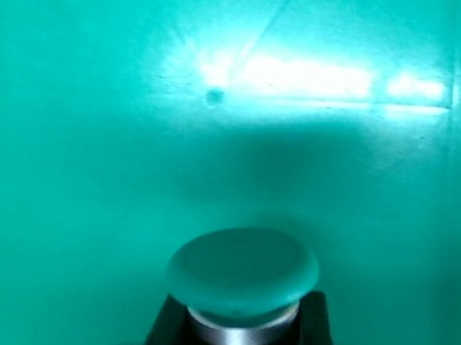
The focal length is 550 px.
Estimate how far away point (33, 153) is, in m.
0.216
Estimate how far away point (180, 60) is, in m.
0.214
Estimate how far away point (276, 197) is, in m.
0.214
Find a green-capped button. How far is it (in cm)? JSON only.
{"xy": [240, 273], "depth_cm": 14.4}
